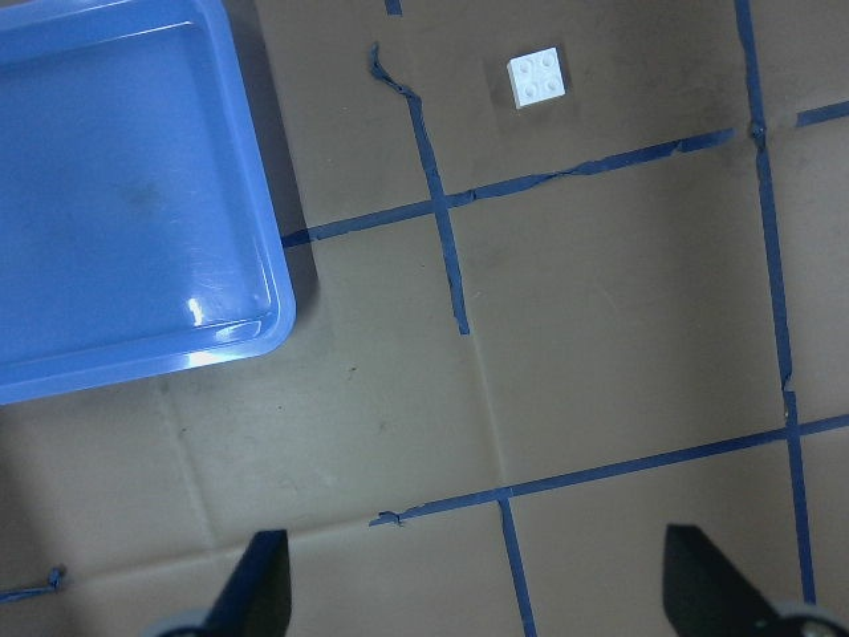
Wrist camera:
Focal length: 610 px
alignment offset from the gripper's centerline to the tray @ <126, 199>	23.8 cm to the left, 11.9 cm up
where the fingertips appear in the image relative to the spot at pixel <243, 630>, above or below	above
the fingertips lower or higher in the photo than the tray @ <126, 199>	lower
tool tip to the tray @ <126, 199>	40.8 cm
